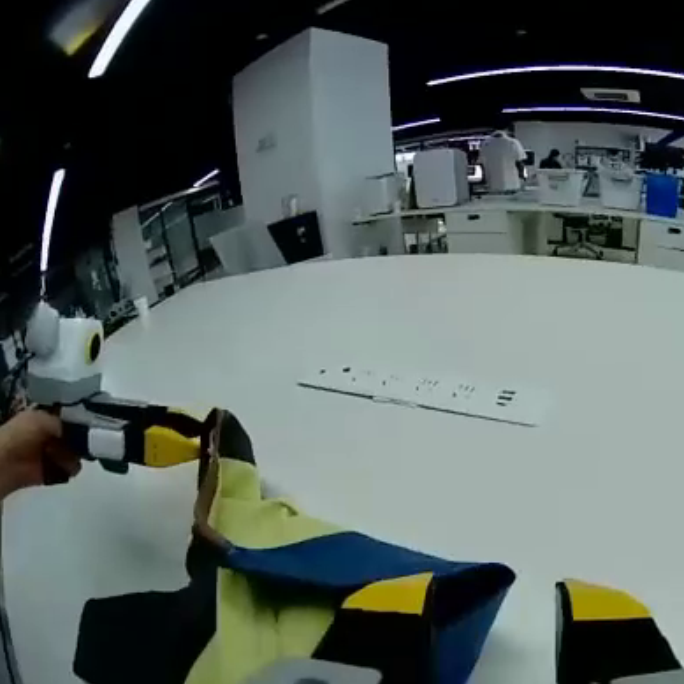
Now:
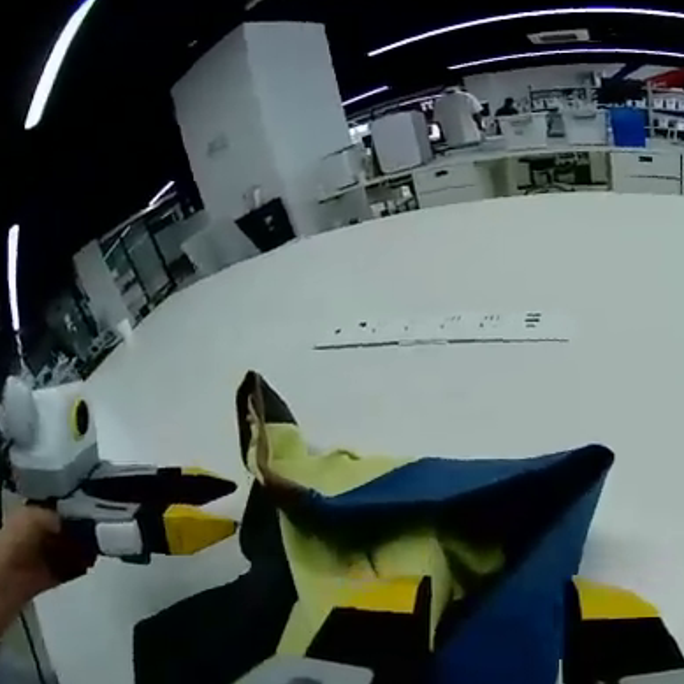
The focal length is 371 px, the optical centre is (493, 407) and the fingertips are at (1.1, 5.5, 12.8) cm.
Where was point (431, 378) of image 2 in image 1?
[392, 441]
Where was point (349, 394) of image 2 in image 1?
[315, 439]
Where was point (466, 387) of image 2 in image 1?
[422, 458]
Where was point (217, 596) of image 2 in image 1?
[158, 600]
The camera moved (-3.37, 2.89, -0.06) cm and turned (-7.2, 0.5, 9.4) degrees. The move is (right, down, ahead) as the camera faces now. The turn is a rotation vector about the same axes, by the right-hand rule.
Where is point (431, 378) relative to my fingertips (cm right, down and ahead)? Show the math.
In image 1: (392, 441)
Lens distortion: small
Without the rotation = (392, 441) rotated by (7.2, -0.5, -9.4) degrees = (392, 411)
Shift in x = 392 - 431 = -39 px
Pixels from centre = 392 - 493 = -101 px
Depth = (focal length × move right - pixels from centre × move ahead) / shift = (371 × (-3.37) - (-101) × (-0.06)) / (-39) = (-1250.27 - 6.06) / (-39) = -1256.33 / (-39) = 32.2 cm
Right of the camera = (x - centre x) × depth / focal length = (431 - 493) × 32.2 / 371 = -5.4 cm
Down from the camera = (y - centre y) × depth / focal length = (378 - 407) × 32.2 / 371 = -2.5 cm
Offset = (right, down, depth) - fingertips = (-5.4, -2.5, 32.2) - (1.1, 5.5, 12.8) = (-6.5, -8.0, 19.4) cm
Between the fingers? no
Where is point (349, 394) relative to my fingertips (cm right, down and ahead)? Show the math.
In image 1: (315, 439)
Lens distortion: too large to triangulate
Estimated depth ≈ 32.2 cm
Right of the camera ≈ -13.2 cm
Down from the camera ≈ -1.2 cm
Offset = (right, down, depth) - fingertips = (-13.2, -1.2, 32.2) - (1.1, 5.5, 12.8) = (-14.3, -6.7, 19.4) cm
Between the fingers? no
